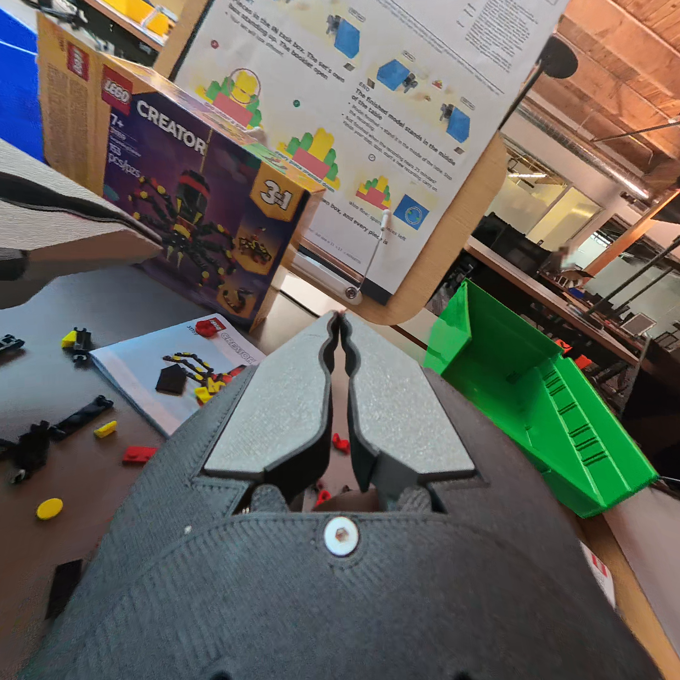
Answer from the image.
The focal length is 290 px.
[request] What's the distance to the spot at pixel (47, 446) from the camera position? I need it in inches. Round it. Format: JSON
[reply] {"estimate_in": 5}
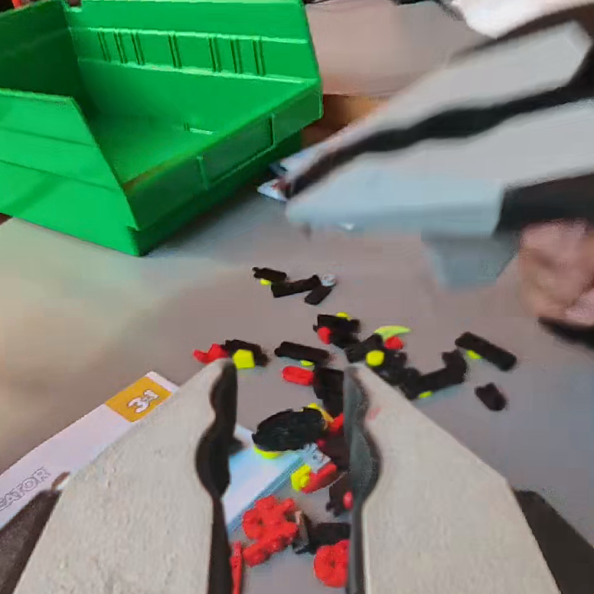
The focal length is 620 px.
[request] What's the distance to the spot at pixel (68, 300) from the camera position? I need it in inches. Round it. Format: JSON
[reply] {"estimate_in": 15}
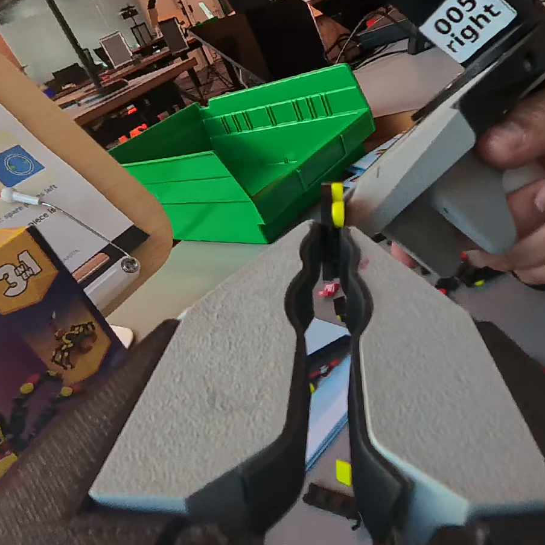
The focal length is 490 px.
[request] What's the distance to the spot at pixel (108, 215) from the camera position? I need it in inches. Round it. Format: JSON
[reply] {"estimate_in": 15}
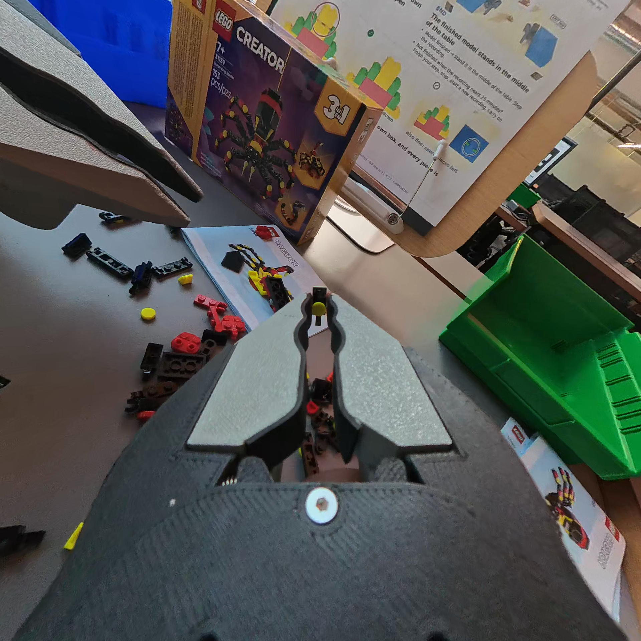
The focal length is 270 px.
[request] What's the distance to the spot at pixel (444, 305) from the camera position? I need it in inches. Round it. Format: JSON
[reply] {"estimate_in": 15}
